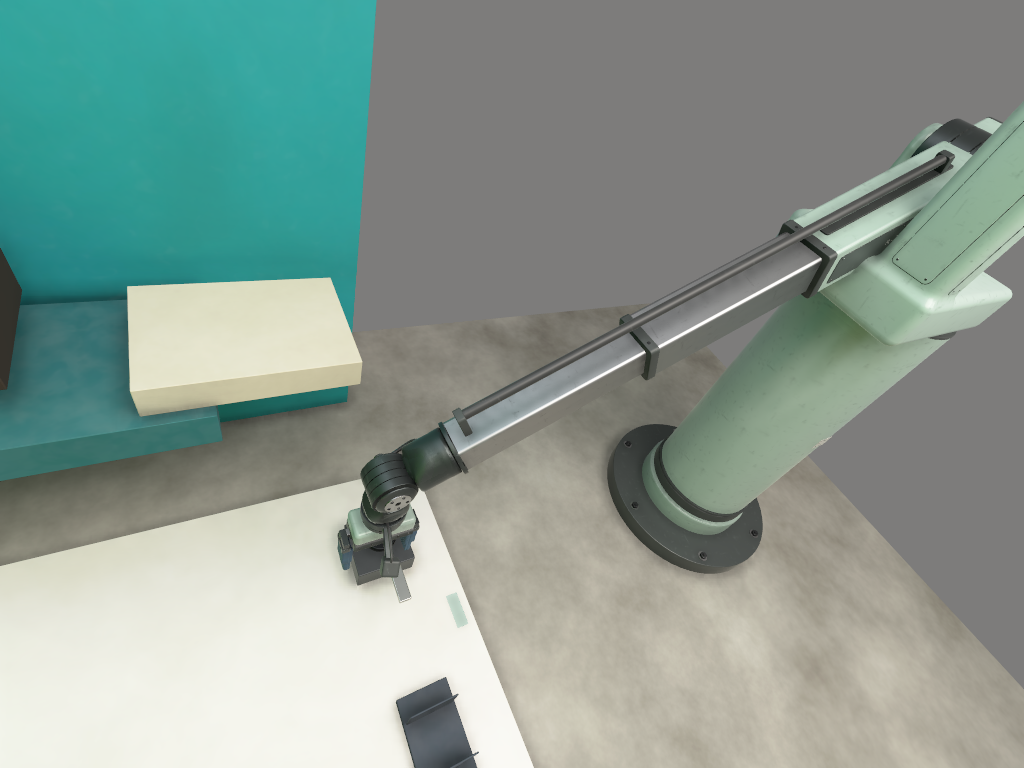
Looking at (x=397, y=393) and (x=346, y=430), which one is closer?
(x=346, y=430)

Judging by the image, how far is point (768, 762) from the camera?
1064 mm

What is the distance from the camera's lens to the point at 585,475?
4.769ft

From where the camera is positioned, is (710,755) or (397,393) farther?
(397,393)

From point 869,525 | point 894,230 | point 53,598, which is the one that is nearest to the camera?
point 894,230

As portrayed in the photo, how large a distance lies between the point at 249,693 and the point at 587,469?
95.7cm

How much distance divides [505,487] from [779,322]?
775mm

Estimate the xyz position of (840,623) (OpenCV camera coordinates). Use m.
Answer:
(0.900, 0.656, 1.355)

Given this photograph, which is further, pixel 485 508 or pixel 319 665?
pixel 485 508

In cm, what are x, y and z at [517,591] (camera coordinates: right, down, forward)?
(1.3, 48.7, 116.2)

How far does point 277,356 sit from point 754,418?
0.981 metres

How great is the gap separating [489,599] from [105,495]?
85.5cm

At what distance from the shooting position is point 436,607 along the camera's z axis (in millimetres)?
1053

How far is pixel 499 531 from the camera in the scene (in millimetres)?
1253

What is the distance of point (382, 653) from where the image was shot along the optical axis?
0.967 m

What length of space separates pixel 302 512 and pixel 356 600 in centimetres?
23.6

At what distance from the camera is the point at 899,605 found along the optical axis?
145.6 centimetres

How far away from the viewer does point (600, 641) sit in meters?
1.137

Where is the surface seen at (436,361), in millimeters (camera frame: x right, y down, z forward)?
(-244, -73, 1598)

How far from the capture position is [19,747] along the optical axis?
748 millimetres

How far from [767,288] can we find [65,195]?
1.066 m

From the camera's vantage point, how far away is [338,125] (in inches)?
33.32

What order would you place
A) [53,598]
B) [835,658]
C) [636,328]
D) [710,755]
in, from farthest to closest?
1. [835,658]
2. [710,755]
3. [53,598]
4. [636,328]
